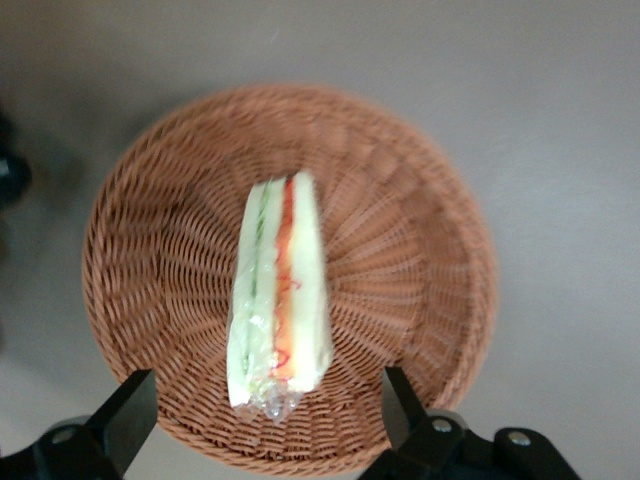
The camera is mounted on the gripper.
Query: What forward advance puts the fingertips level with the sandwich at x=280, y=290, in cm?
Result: 7.3 centimetres
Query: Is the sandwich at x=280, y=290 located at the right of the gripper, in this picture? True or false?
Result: false
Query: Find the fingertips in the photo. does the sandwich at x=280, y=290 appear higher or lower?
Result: higher
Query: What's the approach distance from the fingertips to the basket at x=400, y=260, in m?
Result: 0.139 metres
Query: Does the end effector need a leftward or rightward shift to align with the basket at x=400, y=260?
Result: right
